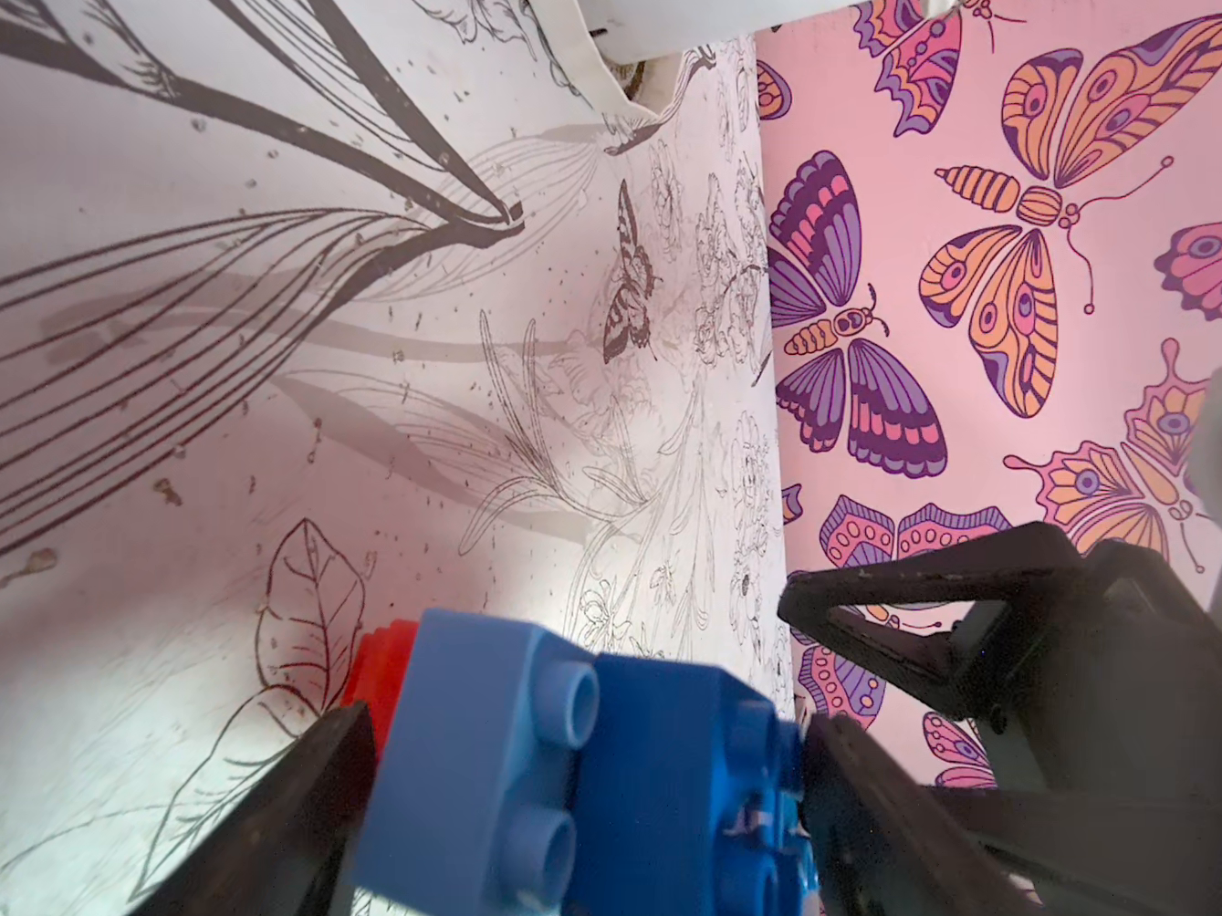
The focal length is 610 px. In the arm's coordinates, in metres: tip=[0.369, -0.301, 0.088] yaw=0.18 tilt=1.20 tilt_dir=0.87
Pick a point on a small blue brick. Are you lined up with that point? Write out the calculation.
Small blue brick: at (471, 834)
Where the gripper would land if lowered straight down: (593, 748)
Offset right in the picture ≈ -0.026 m
Offset up in the picture ≈ 0.000 m
Picture right, in the arm's axes = (cos(yaw), sin(yaw)) = (cos(0.18), sin(0.18)) = (0.984, 0.179)
Picture up, in the arm's axes = (-sin(yaw), cos(yaw)) = (-0.179, 0.984)
Move = offset right · picture right + offset up · picture up = -0.026 · (0.984, 0.179) + 0.000 · (-0.179, 0.984) = (-0.026, -0.005) m
New position = tip + move = (0.369, -0.301) + (-0.026, -0.005) = (0.343, -0.306) m
Length of the move = √((-0.026)² + (-0.005)²) = 0.026 m
Lined up (within 0.02 m)? 0.026 ≥ 0.02, so no
